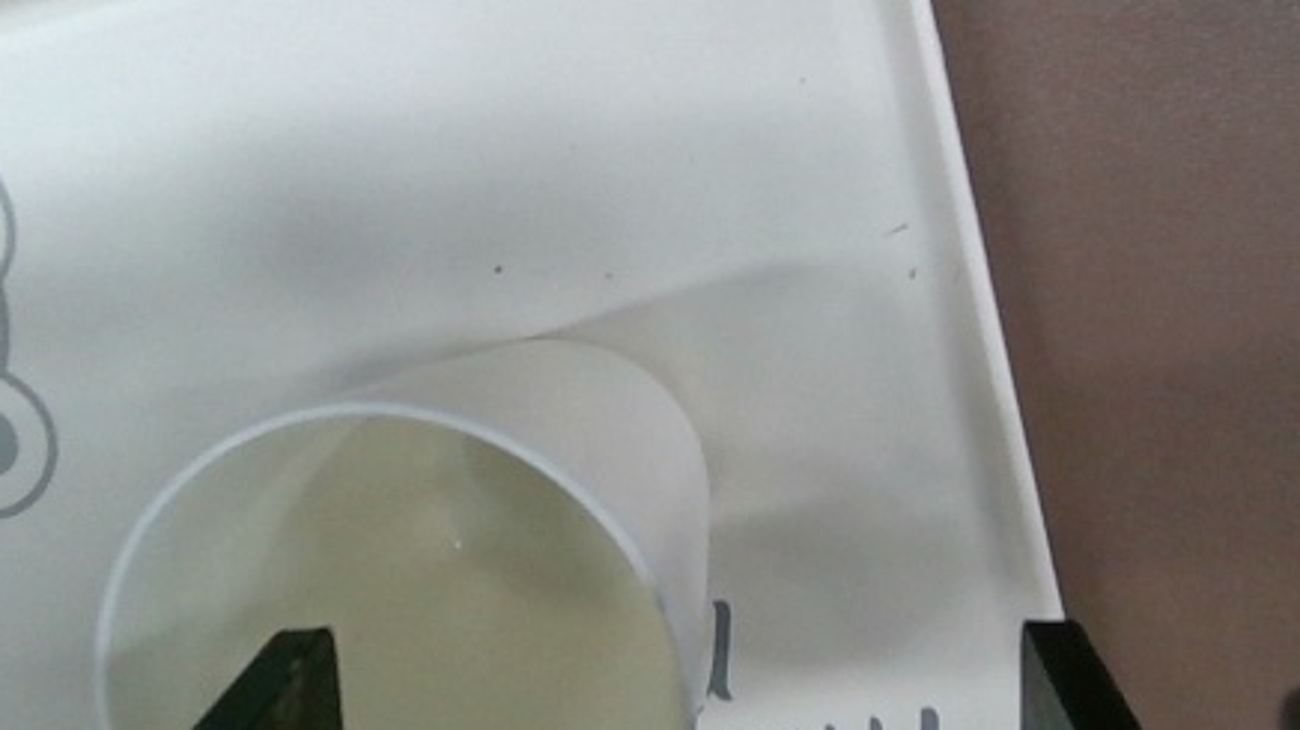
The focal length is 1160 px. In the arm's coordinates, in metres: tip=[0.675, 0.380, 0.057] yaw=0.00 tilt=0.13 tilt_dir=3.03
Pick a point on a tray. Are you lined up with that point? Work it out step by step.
Tray: pixel (395, 40)
Going straight down, the gripper lands at: (679, 642)
Error right in the image: about -0.063 m
Error up in the image: about 0.089 m
Image right, in the arm's axes = (cos(yaw), sin(yaw)) = (cos(0.00), sin(0.00)) = (1.000, 0.000)
Image up, in the arm's axes = (-sin(yaw), cos(yaw)) = (0.000, 1.000)
Move = error right * image right + error up * image up = -0.063 * (1.000, 0.000) + 0.089 * (0.000, 1.000) = (-0.063, 0.089) m
Target = tip + move = (0.675, 0.380) + (-0.063, 0.089) = (0.612, 0.469) m
Distance to move = sqrt((-0.063)^2 + 0.089^2) = 0.109 m
Lined up (within 0.02 m)? 0.109 >= 0.02, so no
